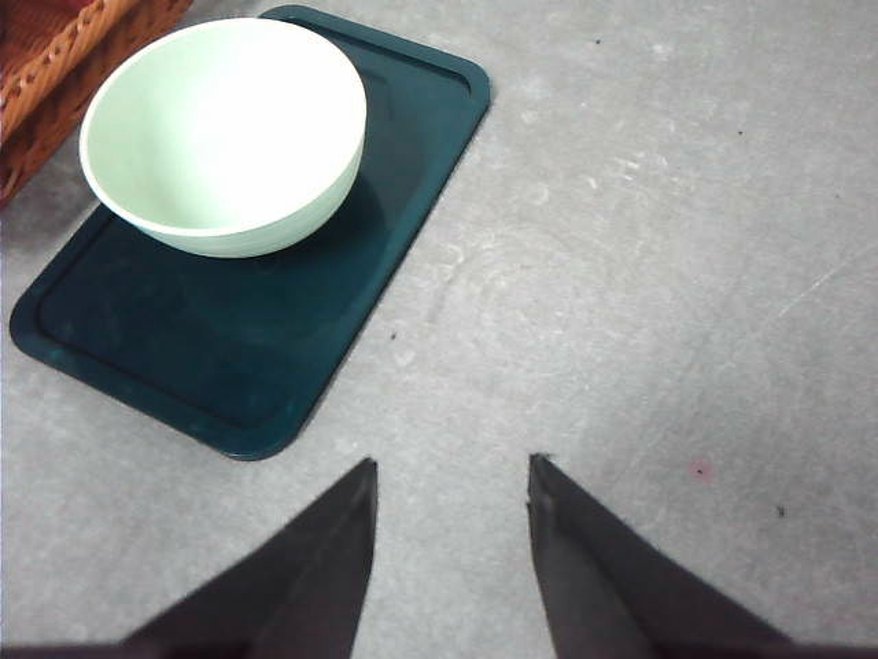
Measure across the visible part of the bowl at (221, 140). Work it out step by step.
True span ≈ 12.6 cm
Edge pixels: (80, 137), (362, 137)
Span in pixels = 362 - 80 = 282 px
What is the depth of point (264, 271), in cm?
32.8
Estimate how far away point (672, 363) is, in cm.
30.8
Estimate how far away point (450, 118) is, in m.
0.369
